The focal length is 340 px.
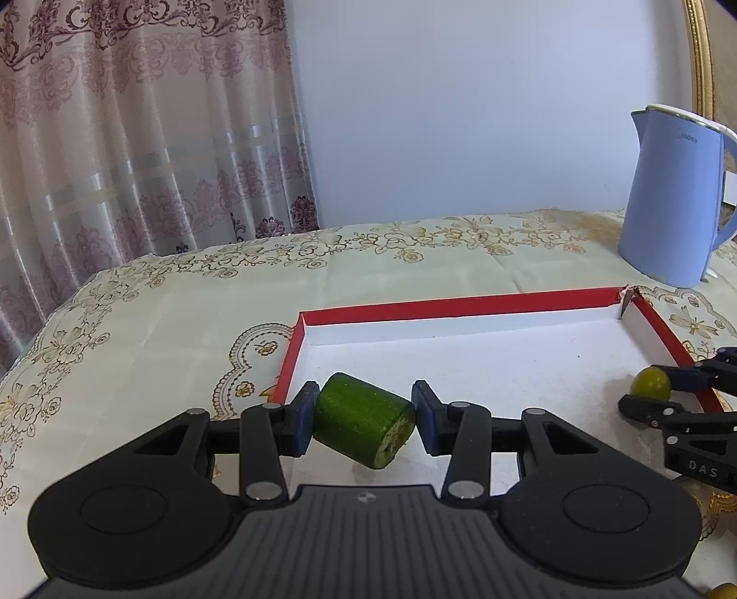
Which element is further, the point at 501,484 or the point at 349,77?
the point at 349,77

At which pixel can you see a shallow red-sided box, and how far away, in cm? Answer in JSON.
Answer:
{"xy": [461, 304], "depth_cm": 28.1}

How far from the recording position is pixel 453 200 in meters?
1.068

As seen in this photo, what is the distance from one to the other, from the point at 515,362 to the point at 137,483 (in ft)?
0.863

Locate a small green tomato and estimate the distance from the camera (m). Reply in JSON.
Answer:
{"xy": [651, 383], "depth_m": 0.175}

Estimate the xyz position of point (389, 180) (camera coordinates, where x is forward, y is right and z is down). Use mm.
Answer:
(1105, 80, -422)

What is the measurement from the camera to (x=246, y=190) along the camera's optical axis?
1.017 m

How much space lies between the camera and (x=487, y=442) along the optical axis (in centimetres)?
7.8

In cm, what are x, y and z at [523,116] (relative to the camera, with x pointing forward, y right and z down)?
(81.9, 46.0, -55.3)

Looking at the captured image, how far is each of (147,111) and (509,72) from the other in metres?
0.961

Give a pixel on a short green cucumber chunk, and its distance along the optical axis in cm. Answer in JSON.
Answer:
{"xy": [362, 419], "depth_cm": 12.3}

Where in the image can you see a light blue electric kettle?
(673, 198)

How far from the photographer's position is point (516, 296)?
27.6 cm

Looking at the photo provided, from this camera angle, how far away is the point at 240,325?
336 mm

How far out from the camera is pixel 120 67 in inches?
20.23

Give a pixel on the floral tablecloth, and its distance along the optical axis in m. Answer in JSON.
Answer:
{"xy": [161, 323], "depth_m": 0.352}

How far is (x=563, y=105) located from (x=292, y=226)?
102.4 cm

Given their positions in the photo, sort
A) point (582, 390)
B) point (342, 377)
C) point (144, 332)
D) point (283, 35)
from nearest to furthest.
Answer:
point (342, 377), point (582, 390), point (144, 332), point (283, 35)

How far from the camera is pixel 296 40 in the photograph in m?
0.896

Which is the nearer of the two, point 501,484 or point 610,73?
point 501,484

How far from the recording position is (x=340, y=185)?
117.7cm

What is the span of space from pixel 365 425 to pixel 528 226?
1.575ft
